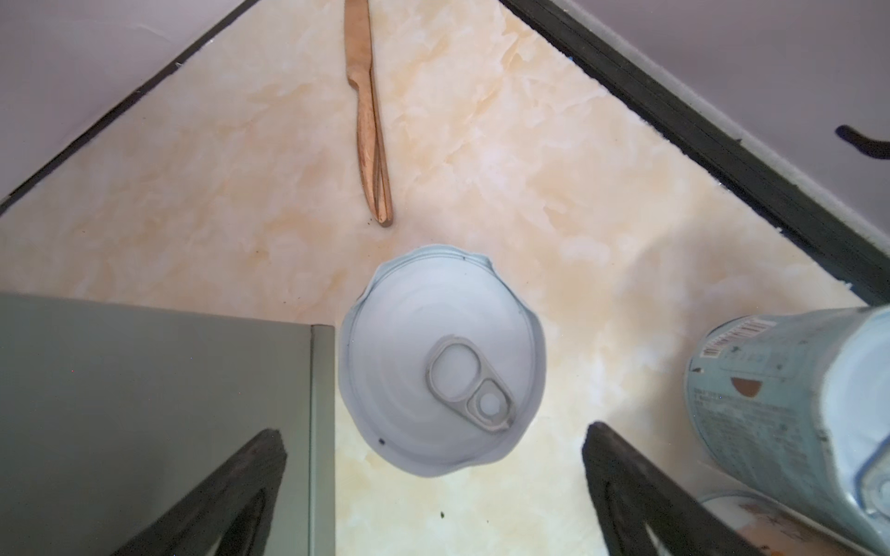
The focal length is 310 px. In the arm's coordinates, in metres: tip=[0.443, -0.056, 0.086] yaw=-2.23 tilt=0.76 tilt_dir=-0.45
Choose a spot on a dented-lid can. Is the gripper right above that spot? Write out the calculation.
Dented-lid can: pixel (441, 355)
Going straight down, the gripper lands at: (436, 431)
Offset right in the image ≈ 0.002 m
Offset up in the image ≈ 0.023 m
Image right, in the arm's axes = (cos(yaw), sin(yaw)) = (cos(-2.23), sin(-2.23)) = (-0.612, -0.790)
Image up, in the arm's axes = (-sin(yaw), cos(yaw)) = (0.790, -0.612)
Move = offset right × image right + offset up × image up = 0.002 × (-0.612, -0.790) + 0.023 × (0.790, -0.612) = (0.017, -0.016) m
New position = tip + move = (0.443, -0.056) + (0.017, -0.016) = (0.460, -0.072) m
Distance to move = √(0.017² + (-0.016)²) = 0.023 m
Lined up (within 0.02 m)? 0.023 ≥ 0.02, so no
